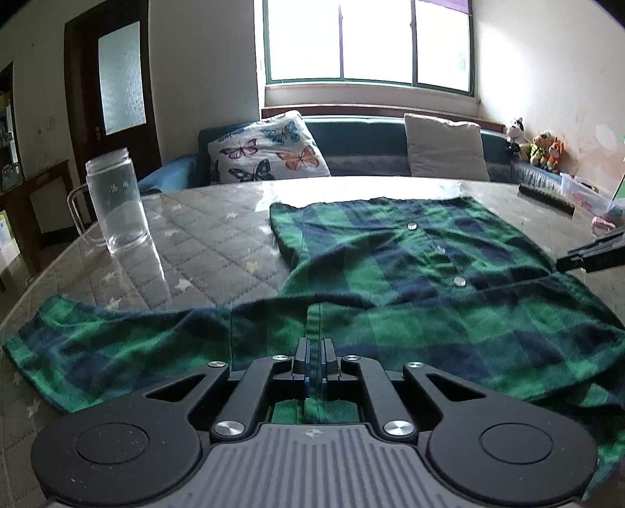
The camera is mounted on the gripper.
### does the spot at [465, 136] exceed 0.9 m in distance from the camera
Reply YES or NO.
YES

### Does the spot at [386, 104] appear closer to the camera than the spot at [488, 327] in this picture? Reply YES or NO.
NO

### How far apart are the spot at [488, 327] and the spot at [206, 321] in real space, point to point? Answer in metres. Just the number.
0.23

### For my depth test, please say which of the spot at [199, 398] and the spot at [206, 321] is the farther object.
spot at [206, 321]

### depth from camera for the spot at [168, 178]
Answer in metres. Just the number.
1.28

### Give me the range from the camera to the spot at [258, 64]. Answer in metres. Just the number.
1.65

